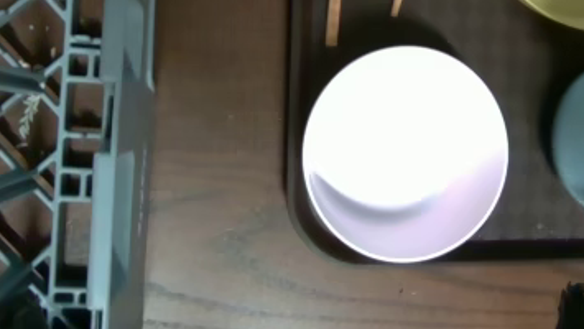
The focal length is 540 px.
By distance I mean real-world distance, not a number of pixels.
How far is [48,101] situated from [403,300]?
0.818 ft

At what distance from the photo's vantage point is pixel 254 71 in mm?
325

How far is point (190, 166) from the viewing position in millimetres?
325

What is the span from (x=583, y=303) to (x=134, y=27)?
206 mm

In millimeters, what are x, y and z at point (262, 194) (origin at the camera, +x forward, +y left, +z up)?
(333, 18, -18)

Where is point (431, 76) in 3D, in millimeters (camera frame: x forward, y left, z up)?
(308, -81, 51)

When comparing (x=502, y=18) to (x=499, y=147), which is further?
(x=502, y=18)

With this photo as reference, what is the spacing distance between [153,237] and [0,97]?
11.8 centimetres

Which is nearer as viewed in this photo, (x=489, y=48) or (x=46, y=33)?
(x=46, y=33)

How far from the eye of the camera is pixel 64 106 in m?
0.292

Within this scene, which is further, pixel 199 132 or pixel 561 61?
pixel 561 61

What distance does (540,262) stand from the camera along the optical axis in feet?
1.202

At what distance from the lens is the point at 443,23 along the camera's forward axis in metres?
0.340

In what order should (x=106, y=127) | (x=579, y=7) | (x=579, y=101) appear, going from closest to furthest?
(x=106, y=127) < (x=579, y=101) < (x=579, y=7)

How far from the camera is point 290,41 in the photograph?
32.7 centimetres

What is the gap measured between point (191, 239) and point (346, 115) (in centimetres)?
12.0

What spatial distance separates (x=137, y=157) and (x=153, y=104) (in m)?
0.047

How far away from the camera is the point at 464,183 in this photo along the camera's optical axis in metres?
0.321

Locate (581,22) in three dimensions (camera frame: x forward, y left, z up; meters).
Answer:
(0.348, -0.193, 0.095)

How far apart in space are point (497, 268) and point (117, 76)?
27.9cm

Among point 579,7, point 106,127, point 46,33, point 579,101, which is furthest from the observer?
point 579,7

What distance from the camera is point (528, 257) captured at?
0.364 meters

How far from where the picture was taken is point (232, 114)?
1.069ft
